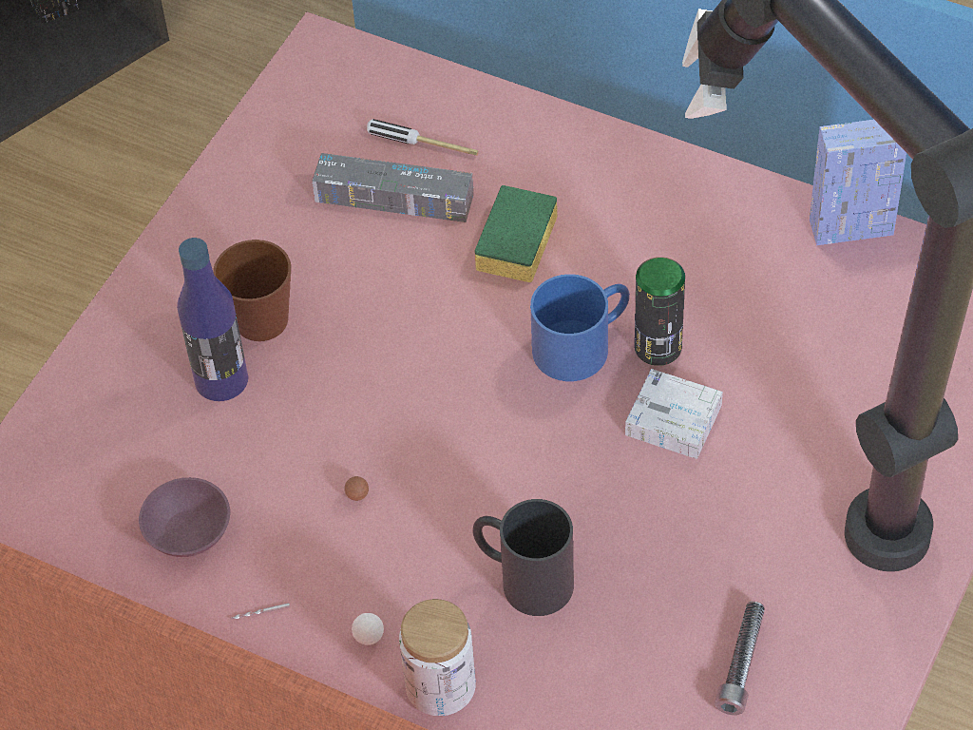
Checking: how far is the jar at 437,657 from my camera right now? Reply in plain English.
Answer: The estimated depth of the jar at 437,657 from the camera is 2.29 meters.
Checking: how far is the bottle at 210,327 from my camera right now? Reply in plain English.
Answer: The estimated depth of the bottle at 210,327 from the camera is 2.52 meters.
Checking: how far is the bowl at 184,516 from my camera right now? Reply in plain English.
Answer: The estimated depth of the bowl at 184,516 from the camera is 2.54 meters.
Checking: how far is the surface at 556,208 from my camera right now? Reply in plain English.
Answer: The estimated depth of the surface at 556,208 from the camera is 2.75 meters.
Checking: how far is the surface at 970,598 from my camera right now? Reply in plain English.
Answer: The estimated depth of the surface at 970,598 from the camera is 3.30 meters.
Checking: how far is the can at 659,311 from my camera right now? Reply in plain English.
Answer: The estimated depth of the can at 659,311 from the camera is 2.55 meters.
